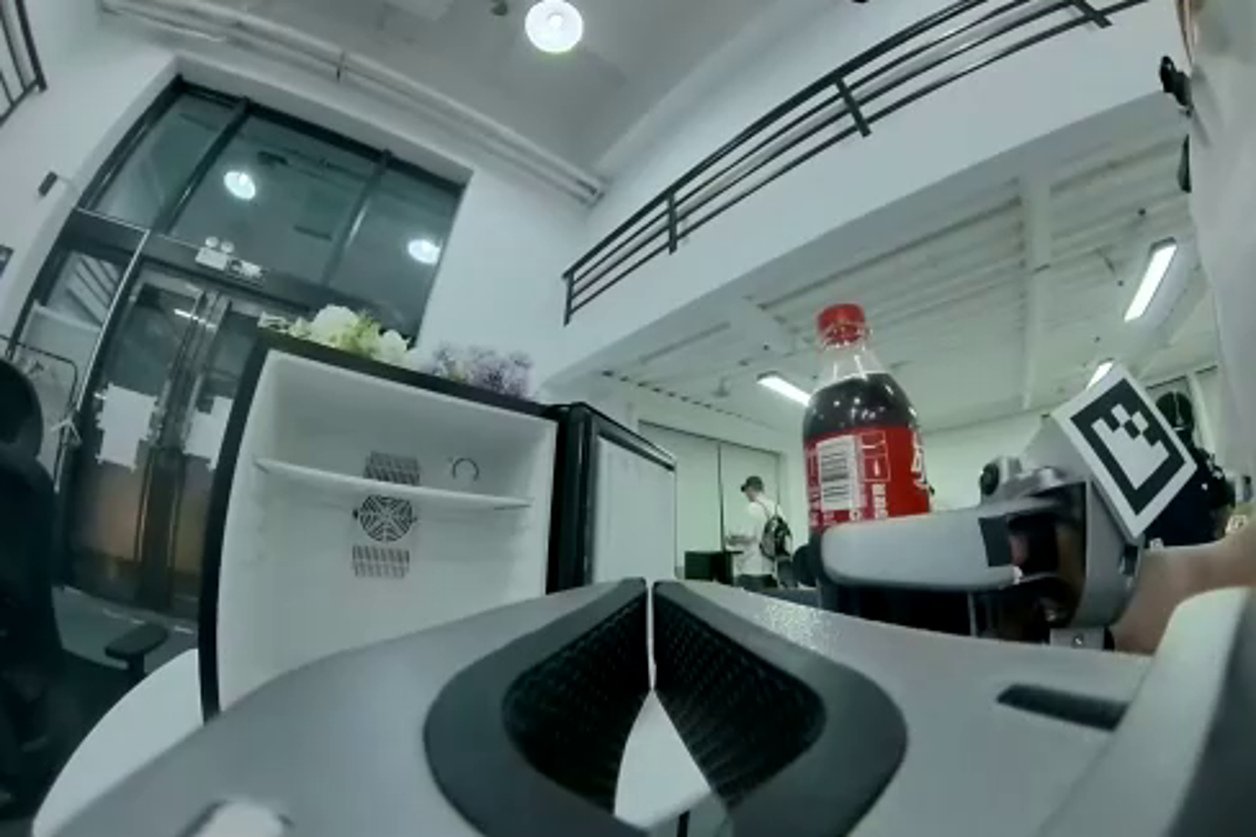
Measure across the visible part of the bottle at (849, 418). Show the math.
Real span ≈ 5.7 cm
Edges: (803, 427), (910, 408)
Span in the image = √((910 − 803)² + (427 − 408)²) = 109 px
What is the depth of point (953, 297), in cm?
249.8
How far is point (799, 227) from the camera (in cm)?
197.6
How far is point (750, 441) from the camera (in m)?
5.53
